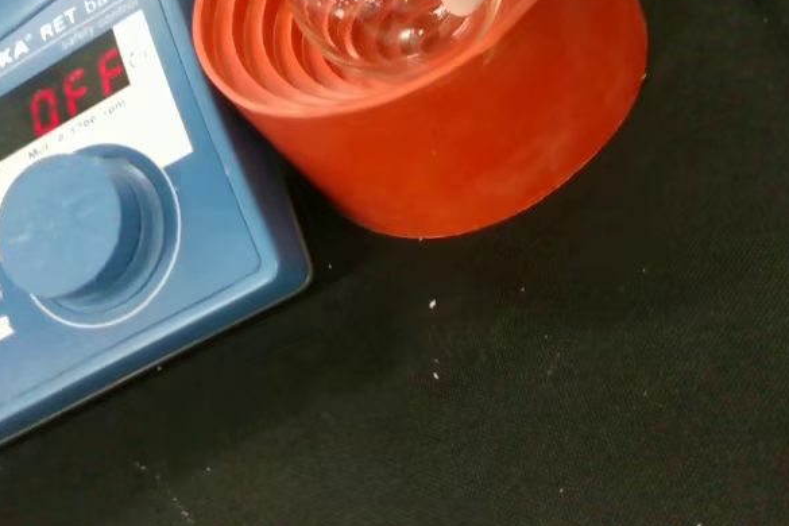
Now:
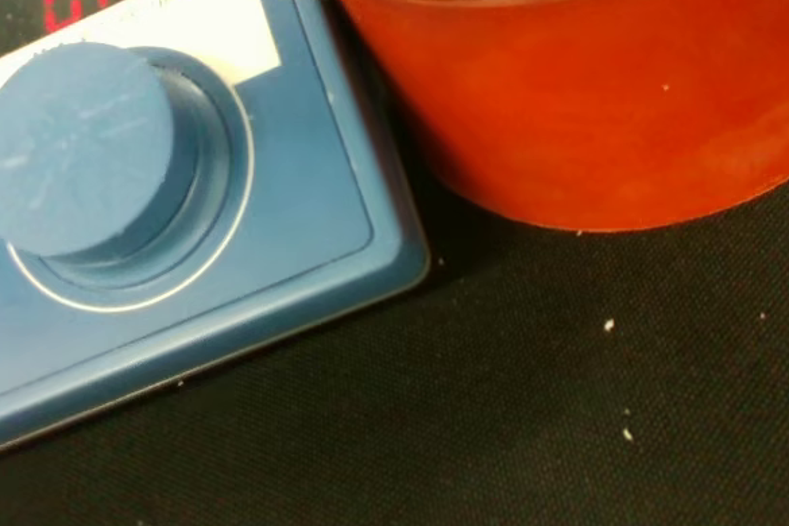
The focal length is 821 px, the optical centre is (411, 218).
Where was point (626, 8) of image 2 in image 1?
[386, 114]
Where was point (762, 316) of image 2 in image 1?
[522, 289]
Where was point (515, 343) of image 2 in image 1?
[374, 321]
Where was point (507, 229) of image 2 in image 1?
[372, 240]
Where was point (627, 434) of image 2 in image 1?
[436, 376]
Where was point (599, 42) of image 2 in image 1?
[378, 132]
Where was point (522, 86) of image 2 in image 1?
[344, 157]
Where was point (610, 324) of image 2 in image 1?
[433, 303]
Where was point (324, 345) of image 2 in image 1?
[252, 333]
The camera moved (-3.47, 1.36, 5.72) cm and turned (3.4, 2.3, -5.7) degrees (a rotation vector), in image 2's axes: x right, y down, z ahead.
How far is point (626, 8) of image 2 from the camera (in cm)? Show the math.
Same point in image 1: (386, 114)
Lens distortion: small
Corrected for the turn = (386, 114) rotated by (-3.4, -2.3, 5.7) degrees = (361, 159)
Shift in x = 361 − 626 = -265 px
Pixels from centre = 361 − 411 = -50 px
Depth = (focal length × move right − pixels from centre × move ahead) ÷ shift = (821 × (-3.47) − (-50) × 5.72) ÷ (-265) = (-2848.87 − (-286)) ÷ (-265) = -2562.87 ÷ (-265) = 9.7 cm
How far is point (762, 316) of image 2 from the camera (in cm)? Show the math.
Same point in image 1: (522, 289)
Lens distortion: small
Corrected for the turn = (522, 289) rotated by (-3.4, -2.3, 5.7) degrees = (479, 347)
Shift in x = 479 − 762 = -283 px
Pixels from centre = 479 − 411 = 68 px
Depth = (focal length × move right − pixels from centre × move ahead) ÷ shift = (821 × (-3.47) − 68 × 5.72) ÷ (-283) = (-2848.87 − 388.96) ÷ (-283) = -3237.83 ÷ (-283) = 11.4 cm
